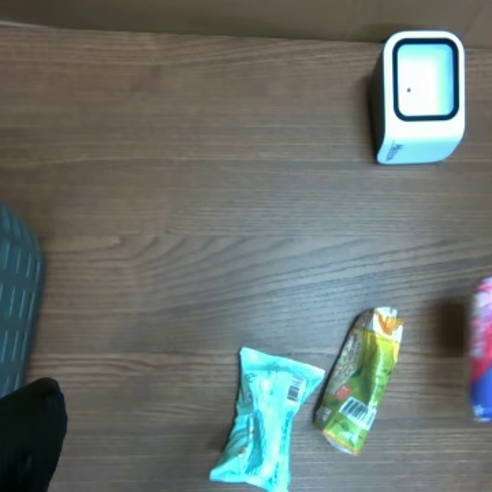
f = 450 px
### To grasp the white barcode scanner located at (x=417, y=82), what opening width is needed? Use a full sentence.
The breadth of the white barcode scanner located at (x=417, y=82) is about 100 millimetres.

